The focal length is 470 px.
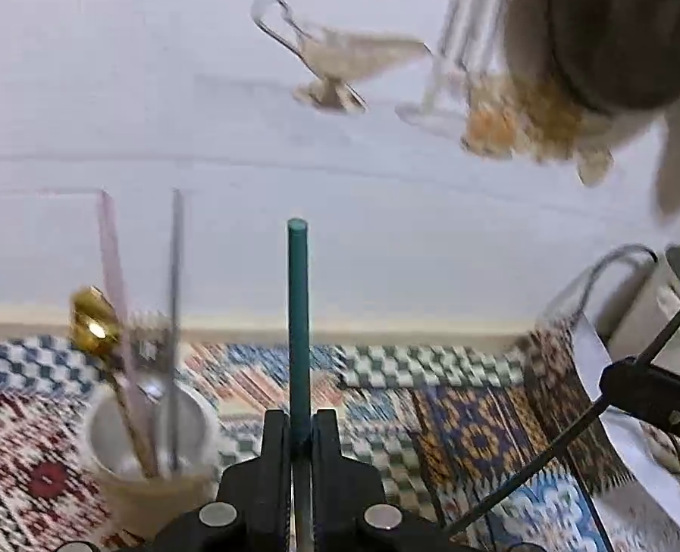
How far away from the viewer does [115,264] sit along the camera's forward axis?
369 millimetres

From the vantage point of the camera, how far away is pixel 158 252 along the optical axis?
37.4cm

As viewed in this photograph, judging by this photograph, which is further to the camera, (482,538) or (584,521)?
(584,521)

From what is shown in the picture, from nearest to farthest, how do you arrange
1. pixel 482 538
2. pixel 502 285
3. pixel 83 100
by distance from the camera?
pixel 83 100
pixel 482 538
pixel 502 285

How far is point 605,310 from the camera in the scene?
568 millimetres

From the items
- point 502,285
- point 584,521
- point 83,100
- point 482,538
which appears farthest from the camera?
point 502,285

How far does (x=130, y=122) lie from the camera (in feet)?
0.997

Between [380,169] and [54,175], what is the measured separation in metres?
0.264

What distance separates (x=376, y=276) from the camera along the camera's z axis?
0.445 m

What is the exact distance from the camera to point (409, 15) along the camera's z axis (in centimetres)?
30.3

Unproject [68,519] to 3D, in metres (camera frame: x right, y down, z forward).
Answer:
(-0.199, 0.179, 0.267)

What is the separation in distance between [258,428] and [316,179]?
21.8 cm

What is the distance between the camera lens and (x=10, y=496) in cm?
26.3

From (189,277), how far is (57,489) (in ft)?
0.707

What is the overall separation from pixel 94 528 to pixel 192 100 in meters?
0.324

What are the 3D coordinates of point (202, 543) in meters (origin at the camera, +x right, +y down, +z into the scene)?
(-0.023, 0.046, 0.068)

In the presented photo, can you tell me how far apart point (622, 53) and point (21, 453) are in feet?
1.881

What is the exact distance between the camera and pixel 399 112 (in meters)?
0.351

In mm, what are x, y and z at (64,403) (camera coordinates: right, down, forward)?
(-244, 111, 350)

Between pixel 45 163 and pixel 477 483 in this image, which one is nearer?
pixel 45 163

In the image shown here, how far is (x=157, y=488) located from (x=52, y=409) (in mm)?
184

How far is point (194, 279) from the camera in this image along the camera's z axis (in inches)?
15.72

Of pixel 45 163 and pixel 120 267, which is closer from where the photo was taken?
pixel 45 163
